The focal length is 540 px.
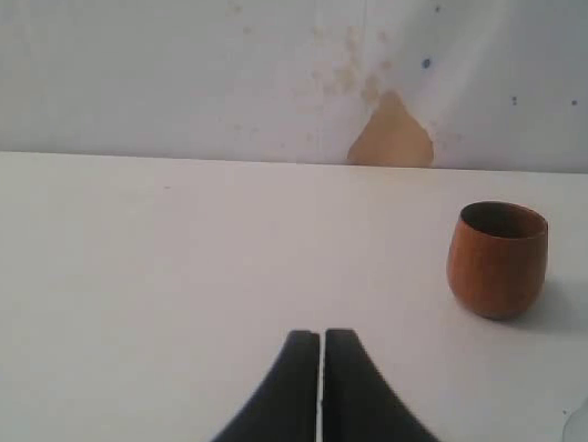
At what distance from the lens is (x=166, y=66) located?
0.708 metres

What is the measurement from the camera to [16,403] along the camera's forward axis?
37.0cm

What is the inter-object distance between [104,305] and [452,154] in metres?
0.476

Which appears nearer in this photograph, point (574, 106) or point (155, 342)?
point (155, 342)

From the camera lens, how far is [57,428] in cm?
35.2

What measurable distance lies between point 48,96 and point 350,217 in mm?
446

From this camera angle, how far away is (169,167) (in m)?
0.739

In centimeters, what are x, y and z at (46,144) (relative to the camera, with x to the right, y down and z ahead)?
(-34.6, -10.7, 78.2)

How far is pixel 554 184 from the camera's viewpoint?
0.683m

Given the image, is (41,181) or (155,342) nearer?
(155,342)

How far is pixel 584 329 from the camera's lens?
0.427 meters

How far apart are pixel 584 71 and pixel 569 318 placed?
359 mm

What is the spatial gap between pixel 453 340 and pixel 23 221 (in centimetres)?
45.8

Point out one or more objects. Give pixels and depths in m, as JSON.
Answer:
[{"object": "brown wooden cup", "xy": [497, 259], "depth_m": 0.405}]

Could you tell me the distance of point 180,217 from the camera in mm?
606

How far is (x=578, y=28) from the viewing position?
63.2 centimetres

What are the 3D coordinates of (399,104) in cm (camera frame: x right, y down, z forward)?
(13.7, -14.9, 69.8)

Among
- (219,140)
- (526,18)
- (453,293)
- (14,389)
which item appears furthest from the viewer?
(219,140)
